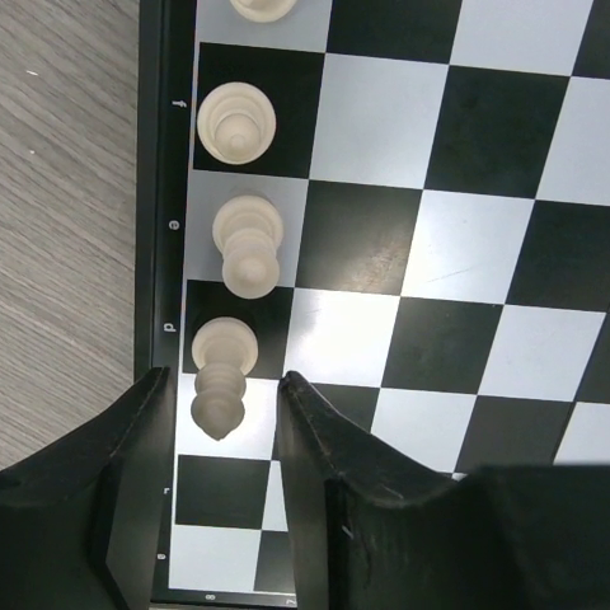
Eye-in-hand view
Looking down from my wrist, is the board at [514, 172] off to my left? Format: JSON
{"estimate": false}
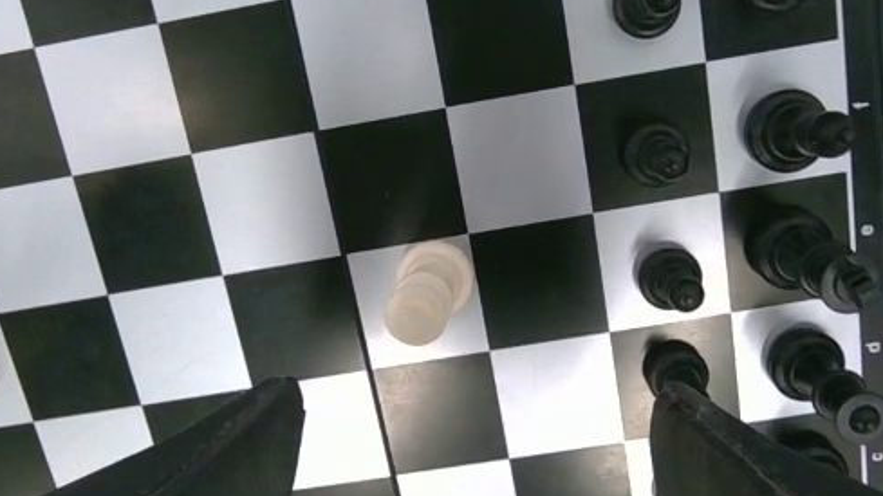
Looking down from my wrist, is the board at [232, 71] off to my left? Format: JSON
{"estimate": true}
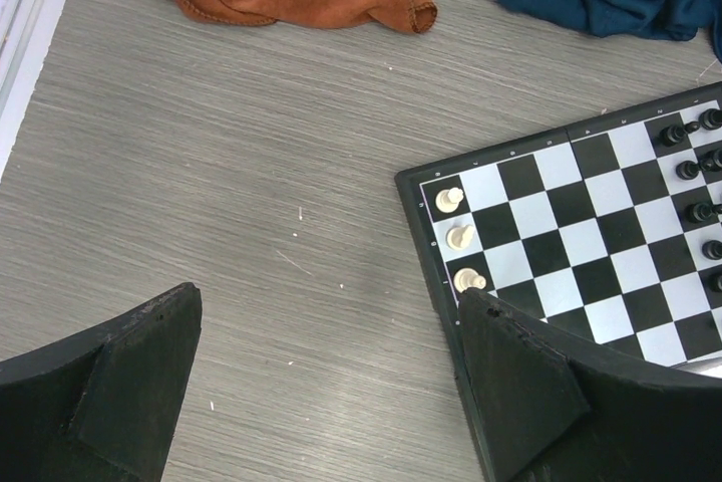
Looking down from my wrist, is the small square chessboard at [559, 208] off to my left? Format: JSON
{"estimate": false}
